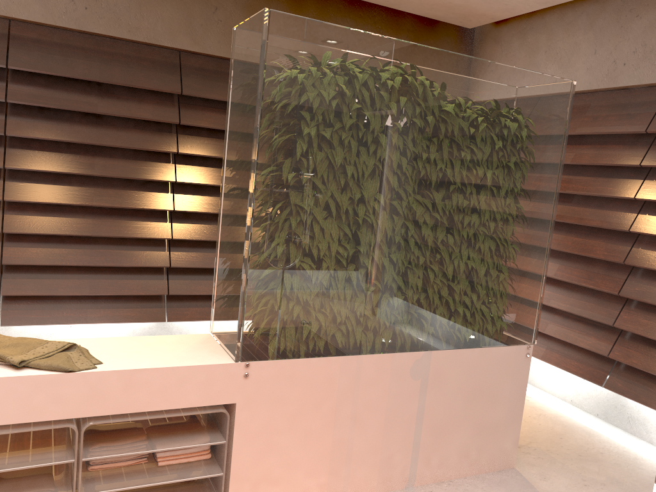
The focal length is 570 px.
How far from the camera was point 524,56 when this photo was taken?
4169mm

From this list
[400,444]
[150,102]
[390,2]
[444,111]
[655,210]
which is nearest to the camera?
[444,111]

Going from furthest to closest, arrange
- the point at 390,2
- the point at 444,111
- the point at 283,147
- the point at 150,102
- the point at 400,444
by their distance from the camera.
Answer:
the point at 390,2
the point at 150,102
the point at 400,444
the point at 444,111
the point at 283,147

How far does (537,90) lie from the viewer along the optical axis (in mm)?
2404

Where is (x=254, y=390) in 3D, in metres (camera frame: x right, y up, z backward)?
(-0.26, -0.52, -2.05)

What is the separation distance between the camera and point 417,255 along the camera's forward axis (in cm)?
227

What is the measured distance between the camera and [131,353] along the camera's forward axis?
198cm

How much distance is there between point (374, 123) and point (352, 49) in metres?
0.27

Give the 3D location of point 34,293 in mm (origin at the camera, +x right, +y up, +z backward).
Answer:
(-1789, -291, -3460)

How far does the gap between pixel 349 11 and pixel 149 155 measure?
1.79m

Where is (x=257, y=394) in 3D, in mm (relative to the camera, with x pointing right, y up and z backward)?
(-256, -536, -2055)

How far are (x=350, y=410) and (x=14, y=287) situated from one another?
234 centimetres

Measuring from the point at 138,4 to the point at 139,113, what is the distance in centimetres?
67

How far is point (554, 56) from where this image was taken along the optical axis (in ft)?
12.9

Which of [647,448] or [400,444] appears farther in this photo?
[647,448]

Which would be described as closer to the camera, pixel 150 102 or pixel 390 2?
pixel 150 102

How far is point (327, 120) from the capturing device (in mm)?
2003

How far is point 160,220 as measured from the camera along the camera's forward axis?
3.78 meters

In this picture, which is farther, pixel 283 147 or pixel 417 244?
pixel 417 244

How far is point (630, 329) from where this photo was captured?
327 centimetres

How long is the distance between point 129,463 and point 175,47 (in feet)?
8.69

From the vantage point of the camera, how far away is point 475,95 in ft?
7.43

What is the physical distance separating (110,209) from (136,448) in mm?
2104
